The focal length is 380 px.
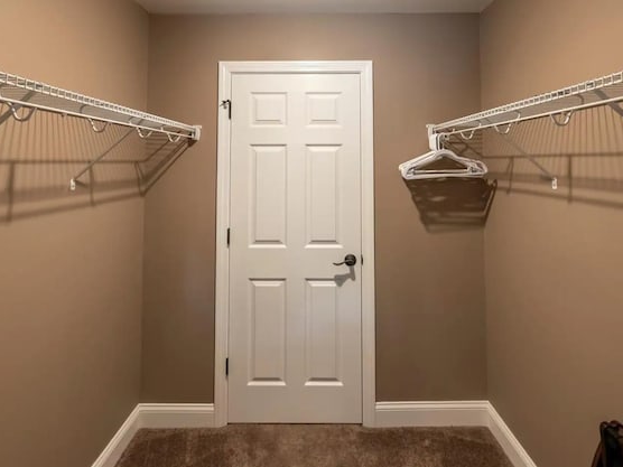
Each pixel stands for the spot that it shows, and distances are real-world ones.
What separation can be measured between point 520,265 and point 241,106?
1.83 meters

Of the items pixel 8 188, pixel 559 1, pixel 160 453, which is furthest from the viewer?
pixel 160 453

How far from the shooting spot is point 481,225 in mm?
2315

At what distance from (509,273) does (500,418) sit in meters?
0.86

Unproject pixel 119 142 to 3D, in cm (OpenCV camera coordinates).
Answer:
(-97, -46, 192)

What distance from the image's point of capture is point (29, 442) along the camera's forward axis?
142 centimetres

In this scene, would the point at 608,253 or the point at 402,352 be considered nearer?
the point at 608,253

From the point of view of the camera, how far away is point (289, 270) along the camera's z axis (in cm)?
234

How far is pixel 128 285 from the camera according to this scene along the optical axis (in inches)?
85.8

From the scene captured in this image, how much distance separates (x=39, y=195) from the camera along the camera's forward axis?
144 cm

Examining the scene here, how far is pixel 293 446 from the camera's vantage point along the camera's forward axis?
2.13m

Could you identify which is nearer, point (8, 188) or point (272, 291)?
point (8, 188)

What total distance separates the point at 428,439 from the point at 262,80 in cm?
237

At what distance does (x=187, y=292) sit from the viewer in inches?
92.0

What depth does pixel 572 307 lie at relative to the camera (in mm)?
1501

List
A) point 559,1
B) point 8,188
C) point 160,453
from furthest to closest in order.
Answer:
1. point 160,453
2. point 559,1
3. point 8,188

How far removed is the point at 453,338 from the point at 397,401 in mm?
521

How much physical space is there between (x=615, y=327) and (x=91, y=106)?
198cm

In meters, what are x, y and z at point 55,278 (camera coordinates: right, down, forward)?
(-1.04, 0.18, 1.54)

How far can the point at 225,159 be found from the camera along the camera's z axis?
233cm

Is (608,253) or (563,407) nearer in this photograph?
(608,253)

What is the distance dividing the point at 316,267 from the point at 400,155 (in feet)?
2.85

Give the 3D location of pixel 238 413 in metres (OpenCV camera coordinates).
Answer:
(-0.45, 1.11, 2.33)
